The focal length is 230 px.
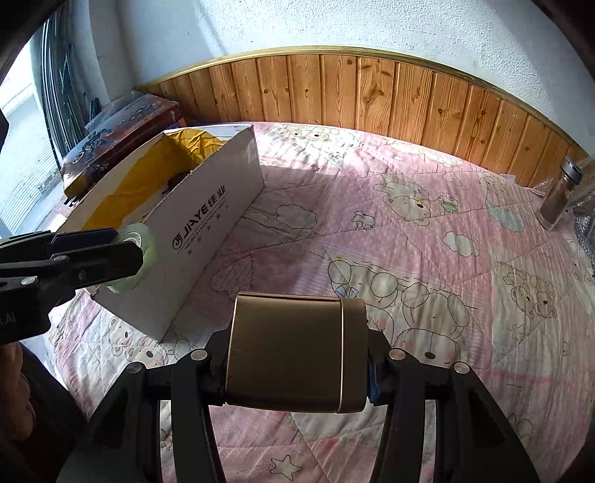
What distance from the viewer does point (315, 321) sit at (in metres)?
0.083

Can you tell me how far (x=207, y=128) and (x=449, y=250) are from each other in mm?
427

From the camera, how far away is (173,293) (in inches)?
9.36

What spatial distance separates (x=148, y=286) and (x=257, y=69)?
613 millimetres

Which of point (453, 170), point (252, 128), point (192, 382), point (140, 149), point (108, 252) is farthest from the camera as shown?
point (453, 170)

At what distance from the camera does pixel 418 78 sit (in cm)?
35.5

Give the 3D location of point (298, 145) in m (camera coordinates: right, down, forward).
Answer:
(0.001, -0.244, 0.483)

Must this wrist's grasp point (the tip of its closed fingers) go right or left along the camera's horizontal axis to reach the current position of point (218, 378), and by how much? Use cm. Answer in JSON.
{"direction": "left", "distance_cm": 3.0}

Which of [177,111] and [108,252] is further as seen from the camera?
[177,111]

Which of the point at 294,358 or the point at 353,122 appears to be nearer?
the point at 294,358

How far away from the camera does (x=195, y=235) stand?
250 mm

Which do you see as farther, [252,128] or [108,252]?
[252,128]

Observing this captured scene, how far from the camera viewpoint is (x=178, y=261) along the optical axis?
23.3cm

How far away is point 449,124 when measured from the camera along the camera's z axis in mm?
404

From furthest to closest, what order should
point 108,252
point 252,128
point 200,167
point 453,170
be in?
point 453,170 > point 252,128 > point 200,167 > point 108,252

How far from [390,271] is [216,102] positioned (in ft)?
2.372

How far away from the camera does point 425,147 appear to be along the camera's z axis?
46.9cm

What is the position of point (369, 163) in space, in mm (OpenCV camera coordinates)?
(143, -175, 413)

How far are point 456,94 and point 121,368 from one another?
796 millimetres

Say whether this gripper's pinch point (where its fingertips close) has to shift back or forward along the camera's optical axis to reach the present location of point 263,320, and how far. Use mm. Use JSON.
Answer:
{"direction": "back", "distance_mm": 46}

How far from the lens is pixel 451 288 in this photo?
24.3 centimetres

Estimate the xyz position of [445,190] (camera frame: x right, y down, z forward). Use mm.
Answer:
(283, -119, 361)

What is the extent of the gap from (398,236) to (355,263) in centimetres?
8.4

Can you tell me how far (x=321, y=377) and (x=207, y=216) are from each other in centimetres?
24.0

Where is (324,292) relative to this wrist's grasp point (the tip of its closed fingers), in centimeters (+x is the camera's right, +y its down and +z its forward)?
(2.9, 1.0, 12.9)

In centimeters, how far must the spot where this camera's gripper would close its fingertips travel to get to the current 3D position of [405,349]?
15.1

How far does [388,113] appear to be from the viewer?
46.2 cm
